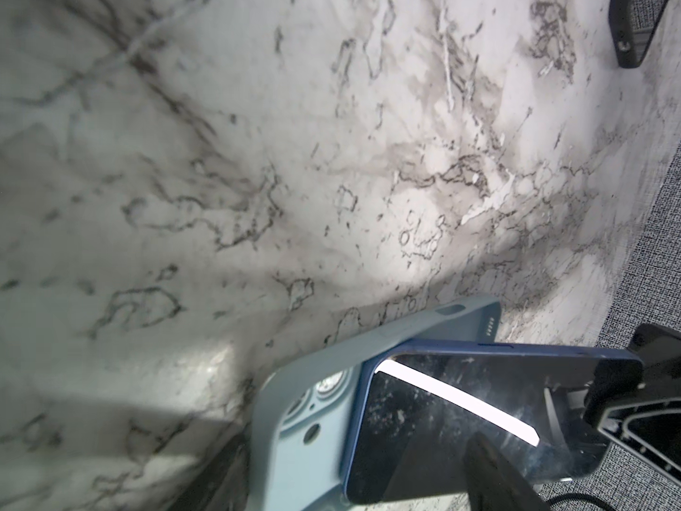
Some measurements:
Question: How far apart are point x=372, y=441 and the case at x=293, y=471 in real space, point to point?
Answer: It comes to 3.0 cm.

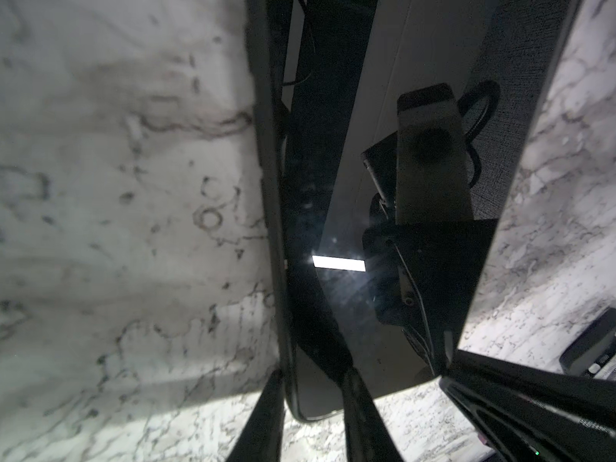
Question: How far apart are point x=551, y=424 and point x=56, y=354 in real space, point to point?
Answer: It comes to 14.6 cm.

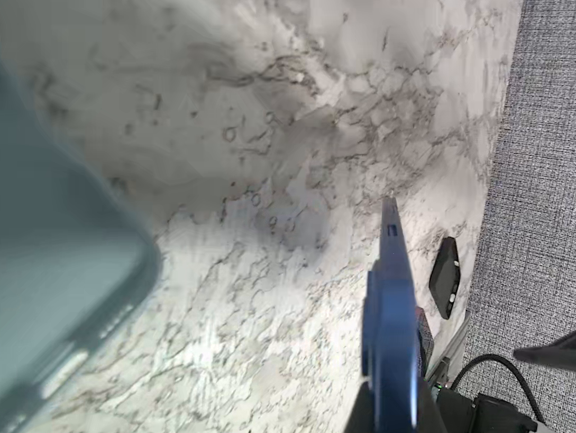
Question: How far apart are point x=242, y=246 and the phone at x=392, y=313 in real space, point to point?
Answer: It comes to 11.0 cm.

